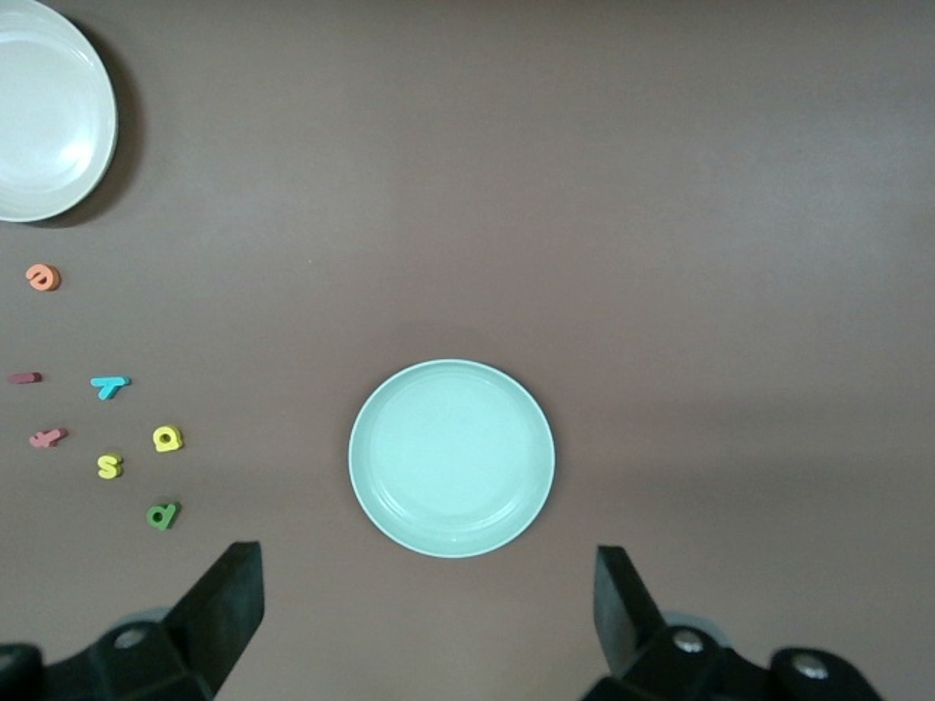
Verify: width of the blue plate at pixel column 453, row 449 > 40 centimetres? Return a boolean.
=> False
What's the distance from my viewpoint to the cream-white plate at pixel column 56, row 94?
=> Around 53.0 centimetres.
